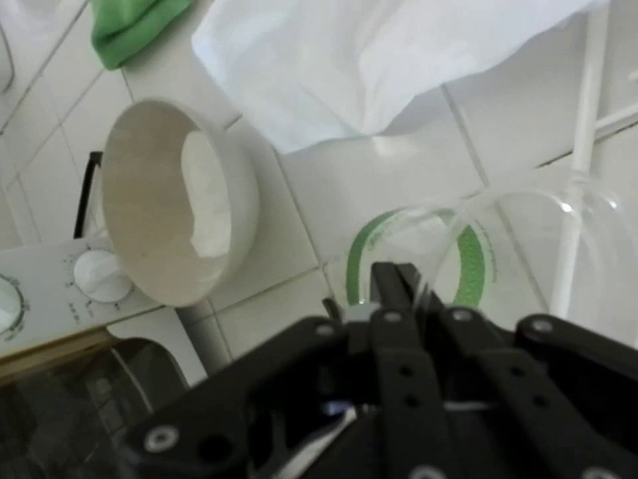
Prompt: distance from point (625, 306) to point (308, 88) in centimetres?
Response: 18.4

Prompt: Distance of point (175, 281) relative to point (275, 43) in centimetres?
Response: 16.0

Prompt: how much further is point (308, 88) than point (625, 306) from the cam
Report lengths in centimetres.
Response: 5.4

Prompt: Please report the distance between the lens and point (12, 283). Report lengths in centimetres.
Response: 28.9

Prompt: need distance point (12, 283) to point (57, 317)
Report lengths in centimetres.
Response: 3.3

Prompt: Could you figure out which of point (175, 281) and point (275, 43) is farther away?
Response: point (175, 281)

